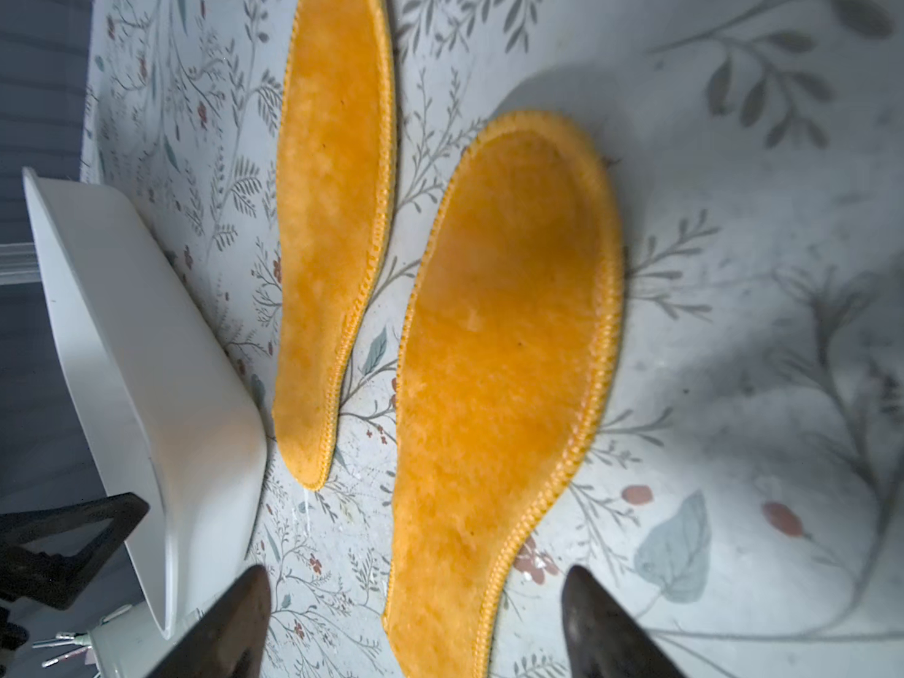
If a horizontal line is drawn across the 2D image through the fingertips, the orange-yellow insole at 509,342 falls above it.
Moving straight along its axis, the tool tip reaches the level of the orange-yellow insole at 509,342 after 5.2 cm.
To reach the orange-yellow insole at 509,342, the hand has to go right.
